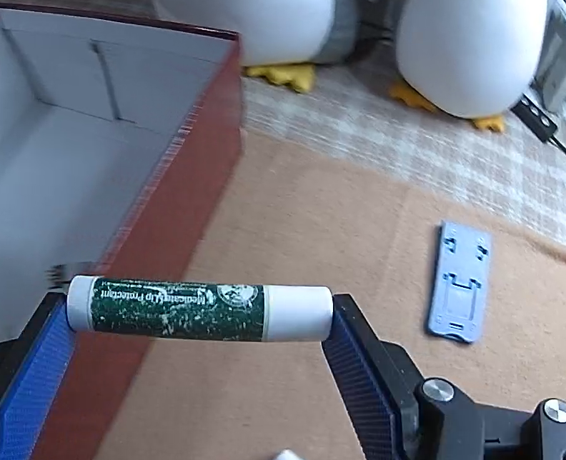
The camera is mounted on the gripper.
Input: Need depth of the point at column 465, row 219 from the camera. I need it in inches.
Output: About 11.6 inches.
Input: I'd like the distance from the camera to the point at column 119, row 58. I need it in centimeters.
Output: The camera is 25.5 centimeters from the point at column 119, row 58.
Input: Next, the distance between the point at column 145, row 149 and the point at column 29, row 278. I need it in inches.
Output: Estimated: 4.8 inches.
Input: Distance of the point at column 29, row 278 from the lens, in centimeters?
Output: I'd estimate 24.5 centimeters.
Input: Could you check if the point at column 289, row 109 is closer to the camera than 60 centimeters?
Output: Yes.
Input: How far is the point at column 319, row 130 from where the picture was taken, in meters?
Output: 0.327 meters from the camera.
